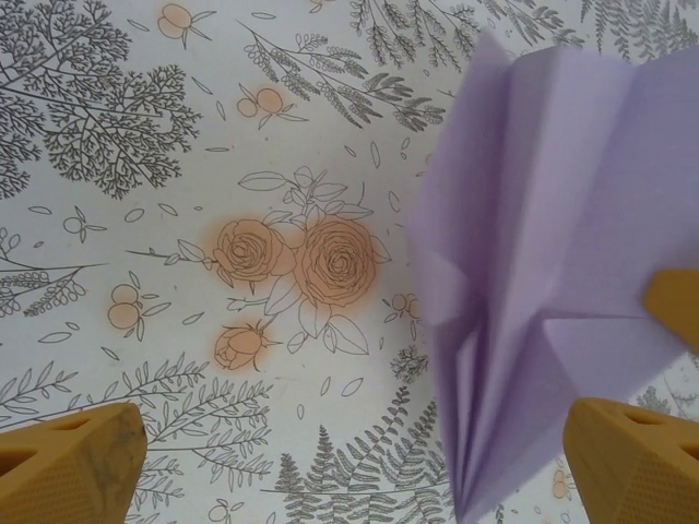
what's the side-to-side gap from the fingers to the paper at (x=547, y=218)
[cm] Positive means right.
+7.2
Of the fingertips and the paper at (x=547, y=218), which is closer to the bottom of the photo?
the fingertips
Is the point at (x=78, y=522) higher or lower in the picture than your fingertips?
lower
